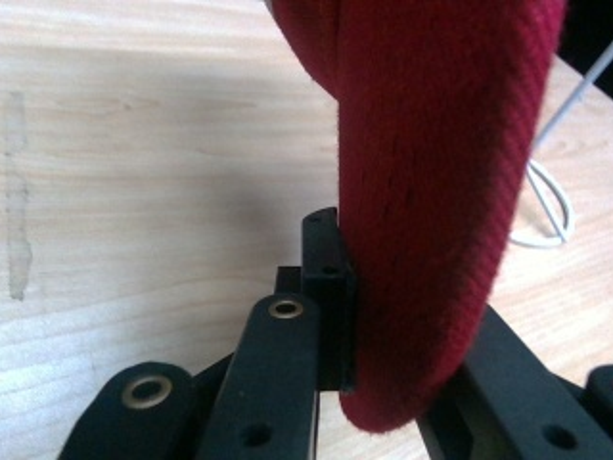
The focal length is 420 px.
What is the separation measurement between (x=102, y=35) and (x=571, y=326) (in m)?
0.39

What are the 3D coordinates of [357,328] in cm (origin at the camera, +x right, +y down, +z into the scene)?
(1.1, 2.1, 8.6)

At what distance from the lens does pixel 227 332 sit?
7.61 inches

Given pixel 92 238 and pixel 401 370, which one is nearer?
pixel 401 370

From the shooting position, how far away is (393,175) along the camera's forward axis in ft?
0.22

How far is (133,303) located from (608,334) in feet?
0.95

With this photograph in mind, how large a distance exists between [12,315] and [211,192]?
0.12 meters

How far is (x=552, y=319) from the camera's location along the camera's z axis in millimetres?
262

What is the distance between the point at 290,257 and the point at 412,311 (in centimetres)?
16.8

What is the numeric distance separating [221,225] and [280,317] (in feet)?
0.55

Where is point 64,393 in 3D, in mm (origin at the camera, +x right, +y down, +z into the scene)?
(-92, 63, 158)

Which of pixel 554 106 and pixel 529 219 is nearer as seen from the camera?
pixel 529 219

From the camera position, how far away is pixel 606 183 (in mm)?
411

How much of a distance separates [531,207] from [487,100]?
332mm

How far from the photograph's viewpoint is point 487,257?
0.06m

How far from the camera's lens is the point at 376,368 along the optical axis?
8.0 cm

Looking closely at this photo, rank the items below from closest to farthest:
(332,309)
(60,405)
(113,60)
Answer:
(332,309)
(60,405)
(113,60)

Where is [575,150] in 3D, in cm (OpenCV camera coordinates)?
(28.9, -8.5, 44.1)

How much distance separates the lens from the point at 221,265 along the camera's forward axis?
0.708 feet

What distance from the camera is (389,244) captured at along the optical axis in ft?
0.23

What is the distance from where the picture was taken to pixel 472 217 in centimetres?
5.5

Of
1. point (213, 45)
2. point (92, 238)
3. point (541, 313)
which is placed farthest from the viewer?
point (213, 45)

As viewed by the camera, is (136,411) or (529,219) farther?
(529,219)
